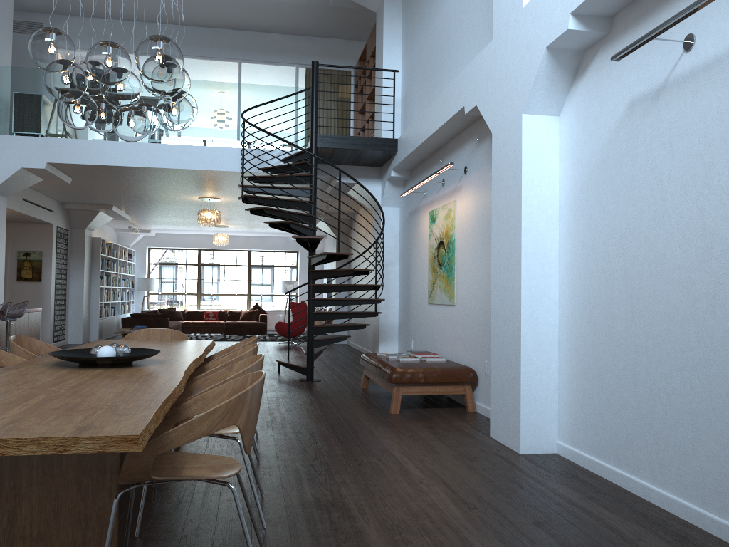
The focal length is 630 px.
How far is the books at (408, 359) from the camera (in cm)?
697.1
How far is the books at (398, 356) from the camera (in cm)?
722.1
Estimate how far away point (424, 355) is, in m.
7.300
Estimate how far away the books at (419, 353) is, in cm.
763.8
